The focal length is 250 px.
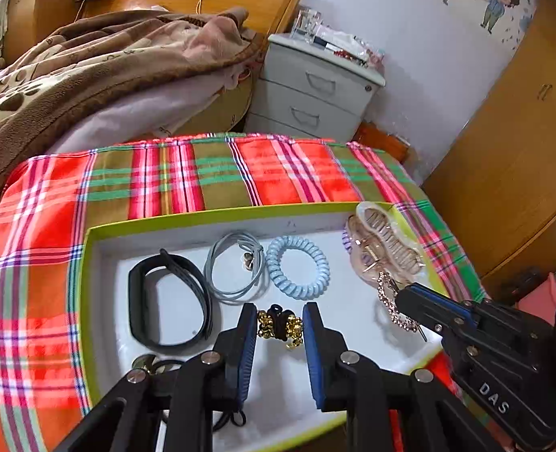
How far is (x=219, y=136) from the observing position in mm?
280

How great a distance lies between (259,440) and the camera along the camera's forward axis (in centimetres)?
10.5

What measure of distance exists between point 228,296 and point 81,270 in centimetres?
9.9

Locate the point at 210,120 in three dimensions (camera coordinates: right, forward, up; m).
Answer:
(-0.189, 0.637, 0.299)

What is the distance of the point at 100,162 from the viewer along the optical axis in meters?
0.196

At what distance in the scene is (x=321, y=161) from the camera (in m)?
0.303

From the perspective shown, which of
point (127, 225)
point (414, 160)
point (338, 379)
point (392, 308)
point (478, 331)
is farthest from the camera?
point (414, 160)

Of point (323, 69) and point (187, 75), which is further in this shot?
point (323, 69)

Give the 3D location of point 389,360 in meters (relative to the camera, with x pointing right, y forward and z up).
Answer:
(0.091, 0.164, -0.107)

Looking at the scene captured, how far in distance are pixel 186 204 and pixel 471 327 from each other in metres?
0.224

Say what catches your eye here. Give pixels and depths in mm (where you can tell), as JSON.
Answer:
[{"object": "wooden wardrobe", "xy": [524, 151]}, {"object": "grey hair tie", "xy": [234, 268]}, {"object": "black band", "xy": [170, 304]}, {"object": "grey nightstand", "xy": [314, 87], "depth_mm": 721}, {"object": "shallow green-rimmed white tray", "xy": [93, 292], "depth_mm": 119}, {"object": "plaid cloth", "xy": [41, 292]}]

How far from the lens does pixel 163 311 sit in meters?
0.141

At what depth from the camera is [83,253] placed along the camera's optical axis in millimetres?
115

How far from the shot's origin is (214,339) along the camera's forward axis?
13.9 centimetres

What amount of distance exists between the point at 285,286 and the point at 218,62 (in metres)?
0.545

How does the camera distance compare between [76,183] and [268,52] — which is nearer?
[76,183]

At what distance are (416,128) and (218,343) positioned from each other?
1.392m

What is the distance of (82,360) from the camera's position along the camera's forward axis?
8.1 cm
